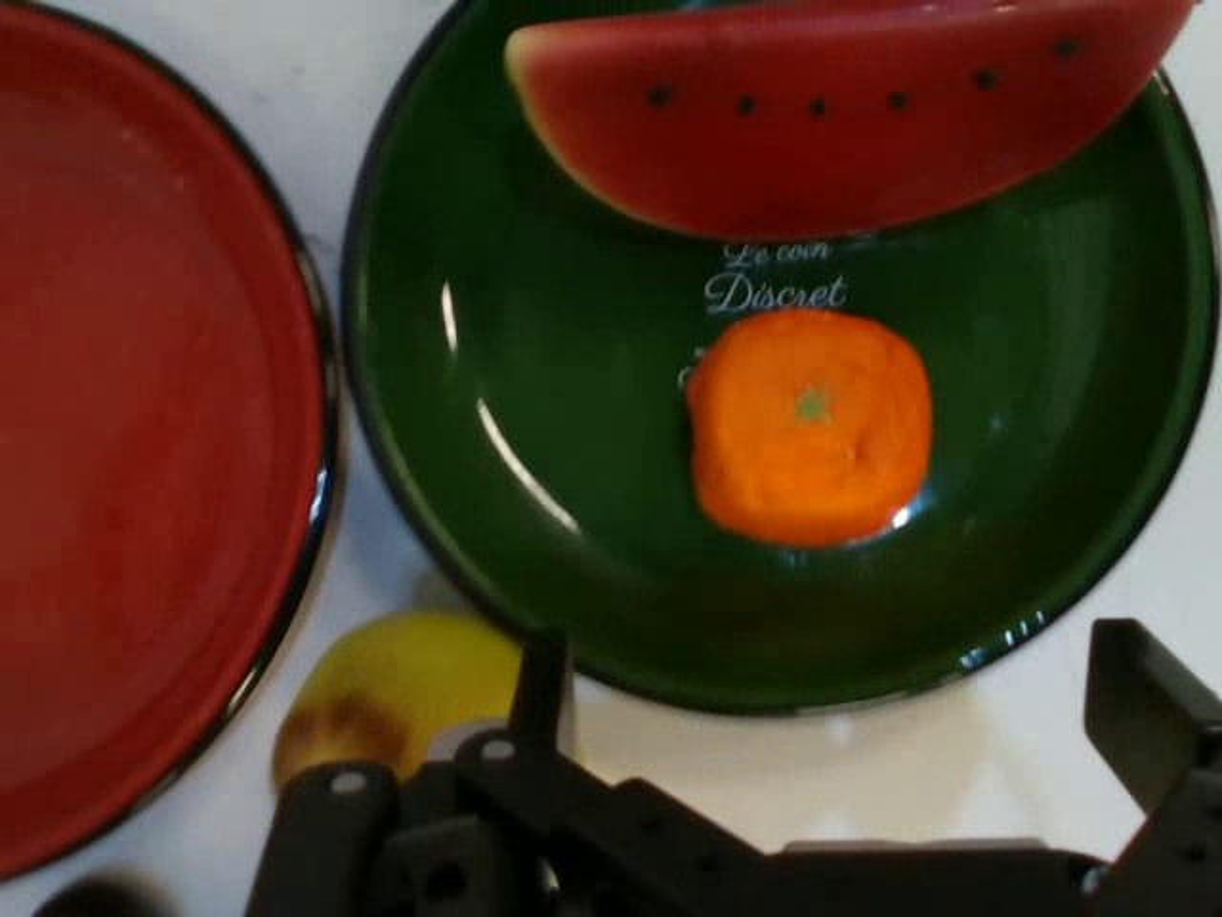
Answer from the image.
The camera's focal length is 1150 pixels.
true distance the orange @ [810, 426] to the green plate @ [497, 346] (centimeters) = 10.2
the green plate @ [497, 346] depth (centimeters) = 33.2
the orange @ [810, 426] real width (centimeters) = 5.8
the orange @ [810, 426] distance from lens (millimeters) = 275
